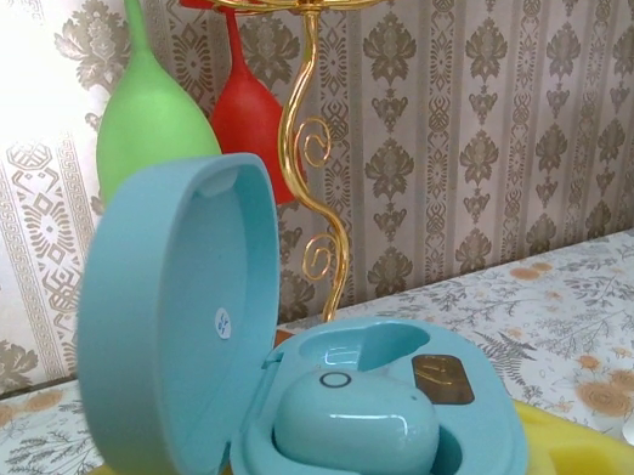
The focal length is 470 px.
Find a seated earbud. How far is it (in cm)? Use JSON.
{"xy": [351, 428], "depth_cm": 5.6}
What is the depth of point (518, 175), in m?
0.686
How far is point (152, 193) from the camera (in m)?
0.050
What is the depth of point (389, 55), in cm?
52.7
